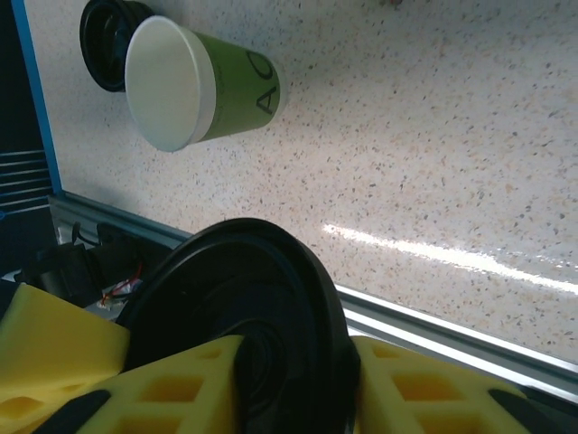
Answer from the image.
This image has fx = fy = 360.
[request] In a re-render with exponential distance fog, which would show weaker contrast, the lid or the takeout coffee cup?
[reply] The takeout coffee cup
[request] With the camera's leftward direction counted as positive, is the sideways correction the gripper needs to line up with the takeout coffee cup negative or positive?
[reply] Positive
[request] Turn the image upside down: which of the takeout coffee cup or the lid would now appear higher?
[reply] The lid
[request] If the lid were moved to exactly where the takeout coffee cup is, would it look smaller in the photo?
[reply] Yes
